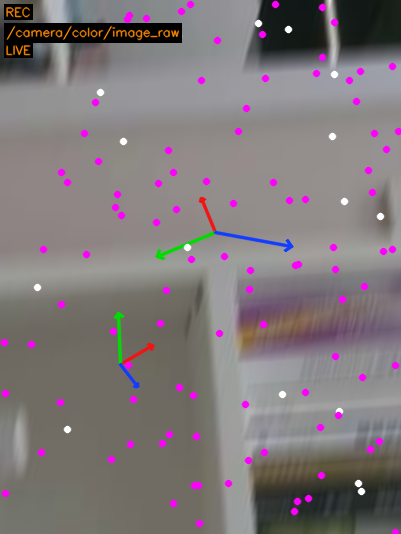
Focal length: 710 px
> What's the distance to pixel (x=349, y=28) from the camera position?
6.690 m
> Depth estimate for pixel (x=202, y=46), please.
5.688 m
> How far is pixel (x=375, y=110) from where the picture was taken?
0.745 m
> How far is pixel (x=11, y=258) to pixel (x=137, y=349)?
0.154 m
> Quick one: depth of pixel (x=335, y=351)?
0.499 m
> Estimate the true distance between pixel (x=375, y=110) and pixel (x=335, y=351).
0.336 m
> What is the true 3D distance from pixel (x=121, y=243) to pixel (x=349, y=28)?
6.511 m
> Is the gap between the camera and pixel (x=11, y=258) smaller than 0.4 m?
nope
